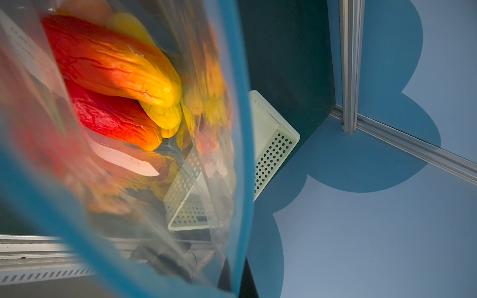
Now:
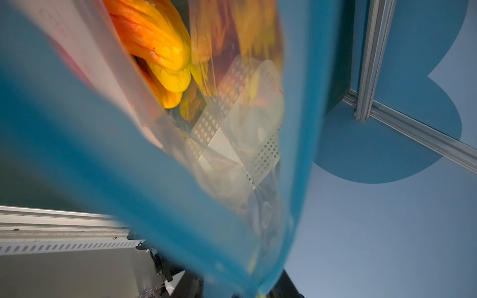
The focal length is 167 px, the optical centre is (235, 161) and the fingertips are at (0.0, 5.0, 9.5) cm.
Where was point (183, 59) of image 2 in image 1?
[174, 96]
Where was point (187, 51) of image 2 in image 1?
[177, 89]
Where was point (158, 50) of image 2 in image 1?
[150, 91]
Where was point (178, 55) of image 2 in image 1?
[169, 93]
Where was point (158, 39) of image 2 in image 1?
[149, 82]
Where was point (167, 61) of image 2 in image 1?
[159, 99]
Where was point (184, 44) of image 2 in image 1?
[173, 83]
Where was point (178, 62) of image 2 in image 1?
[170, 99]
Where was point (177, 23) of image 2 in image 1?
[166, 67]
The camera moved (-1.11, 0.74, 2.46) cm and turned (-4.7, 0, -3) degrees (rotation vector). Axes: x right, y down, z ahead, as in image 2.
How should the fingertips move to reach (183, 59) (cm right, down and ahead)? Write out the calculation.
Match in image 1: (174, 96)
Lens distortion: small, but non-square pixels can throw off triangulation
Estimated depth ≈ 13.6 cm
Right of the camera ≈ -4.2 cm
Down from the camera ≈ -7.7 cm
Offset = (right, down, depth) − fingertips = (-4.2, -7.7, 13.6) − (0.0, 5.0, 9.5) = (-4.2, -12.7, 4.1) cm
Between the fingers? no
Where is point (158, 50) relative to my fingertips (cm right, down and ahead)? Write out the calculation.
Match in image 1: (150, 91)
Lens distortion: small, but non-square pixels can throw off triangulation
Estimated depth ≈ 12.9 cm
Right of the camera ≈ -5.9 cm
Down from the camera ≈ -8.0 cm
Offset = (right, down, depth) − fingertips = (-5.9, -8.0, 12.9) − (0.0, 5.0, 9.5) = (-5.9, -13.0, 3.4) cm
Between the fingers? no
